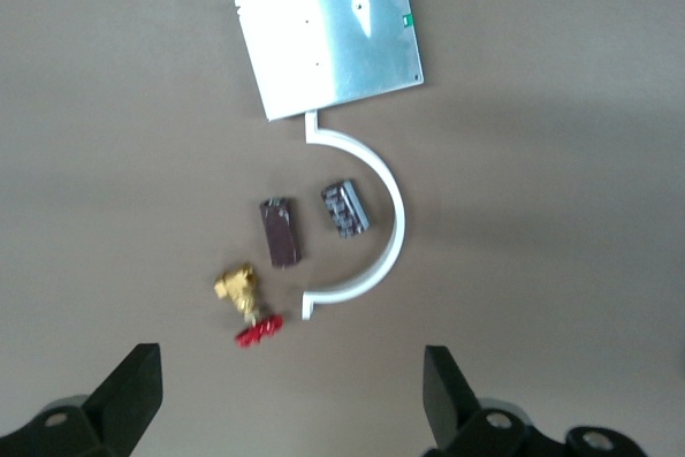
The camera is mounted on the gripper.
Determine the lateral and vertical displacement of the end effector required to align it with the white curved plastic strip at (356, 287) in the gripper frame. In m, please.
0.044 meters right; 0.042 meters down
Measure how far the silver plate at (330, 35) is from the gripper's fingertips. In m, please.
0.265 meters
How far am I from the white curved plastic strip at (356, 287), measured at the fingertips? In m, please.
0.264 meters
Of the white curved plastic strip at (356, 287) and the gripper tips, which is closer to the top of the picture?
the white curved plastic strip at (356, 287)
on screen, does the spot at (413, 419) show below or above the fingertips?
below
